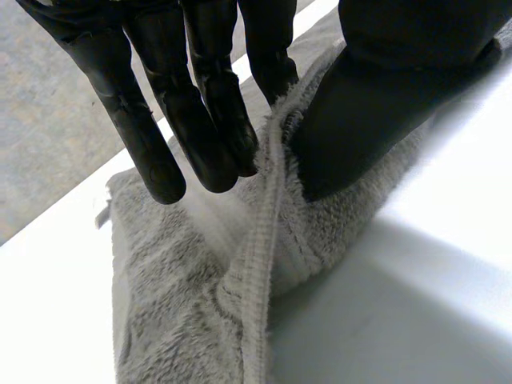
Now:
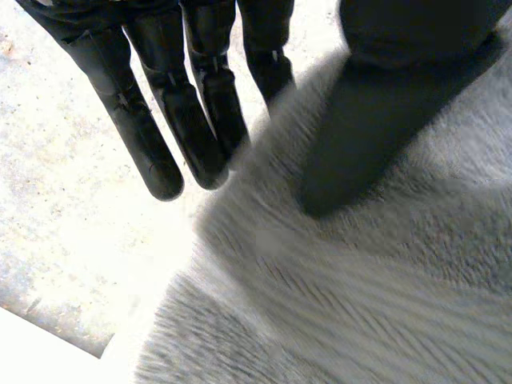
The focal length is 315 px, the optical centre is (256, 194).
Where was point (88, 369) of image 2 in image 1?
out of view
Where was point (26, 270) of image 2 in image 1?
out of view
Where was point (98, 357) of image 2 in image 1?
out of view
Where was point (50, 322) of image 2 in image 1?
out of view
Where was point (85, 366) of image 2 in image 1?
out of view
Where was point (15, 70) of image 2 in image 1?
out of view
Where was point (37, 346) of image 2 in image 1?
out of view
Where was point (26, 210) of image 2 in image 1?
out of view
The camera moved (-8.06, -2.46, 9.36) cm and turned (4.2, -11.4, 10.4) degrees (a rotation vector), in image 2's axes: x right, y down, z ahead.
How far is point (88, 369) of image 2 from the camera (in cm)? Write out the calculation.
In image 1: out of view, so can't triangulate
Estimated depth ≈ 50.1 cm
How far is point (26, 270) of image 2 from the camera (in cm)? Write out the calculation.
In image 1: out of view, so can't triangulate
Estimated depth ≈ 49.9 cm
